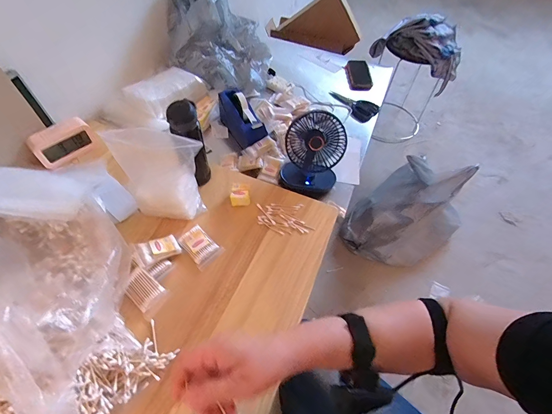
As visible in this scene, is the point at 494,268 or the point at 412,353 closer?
the point at 412,353

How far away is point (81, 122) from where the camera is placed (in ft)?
2.42

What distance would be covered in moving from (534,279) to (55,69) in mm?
2772

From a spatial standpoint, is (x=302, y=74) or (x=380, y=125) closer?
(x=302, y=74)

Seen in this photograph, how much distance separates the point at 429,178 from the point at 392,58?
76.6 cm

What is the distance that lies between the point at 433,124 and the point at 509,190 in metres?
0.54

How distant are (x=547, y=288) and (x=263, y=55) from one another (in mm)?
1453

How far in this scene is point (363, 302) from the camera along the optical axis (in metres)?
1.13

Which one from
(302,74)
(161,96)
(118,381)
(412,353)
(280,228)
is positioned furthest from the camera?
(302,74)

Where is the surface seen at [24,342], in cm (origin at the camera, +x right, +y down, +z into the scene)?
(-35.7, 19.3, 42.2)

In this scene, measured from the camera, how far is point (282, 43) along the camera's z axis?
1235 mm

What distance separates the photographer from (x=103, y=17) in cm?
173.6

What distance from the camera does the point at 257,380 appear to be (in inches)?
11.40

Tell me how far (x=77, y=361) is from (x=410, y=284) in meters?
1.12

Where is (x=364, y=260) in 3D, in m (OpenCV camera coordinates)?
(0.368, 0.222, 1.232)

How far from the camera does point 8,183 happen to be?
1.776ft

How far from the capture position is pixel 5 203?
1.680 feet

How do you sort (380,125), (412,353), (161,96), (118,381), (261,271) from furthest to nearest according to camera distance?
(380,125) > (161,96) > (261,271) > (118,381) > (412,353)

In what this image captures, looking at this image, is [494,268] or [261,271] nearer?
[261,271]

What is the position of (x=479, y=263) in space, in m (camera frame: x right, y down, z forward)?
(0.868, 0.242, 1.264)

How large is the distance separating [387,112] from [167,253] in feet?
5.36

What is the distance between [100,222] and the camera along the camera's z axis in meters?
0.58

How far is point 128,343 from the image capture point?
515 millimetres
